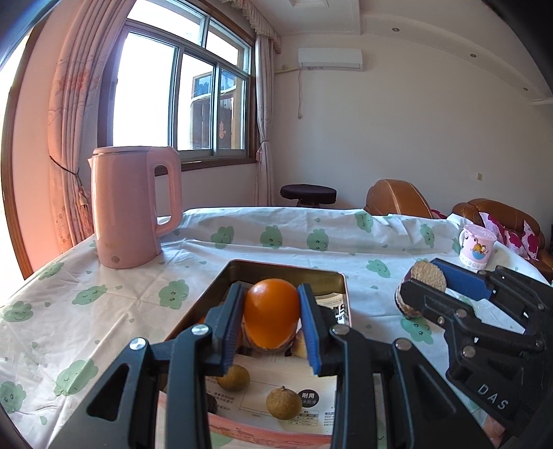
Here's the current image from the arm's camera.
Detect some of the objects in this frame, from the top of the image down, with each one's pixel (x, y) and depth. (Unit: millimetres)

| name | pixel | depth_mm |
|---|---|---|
| pink curtain | [266, 57] | 1805 |
| black round stool | [307, 195] | 2042 |
| brown leather sofa | [387, 196] | 1389 |
| pink electric kettle | [128, 232] | 310 |
| brown longan fruit | [237, 378] | 141 |
| brown longan fruit | [282, 403] | 116 |

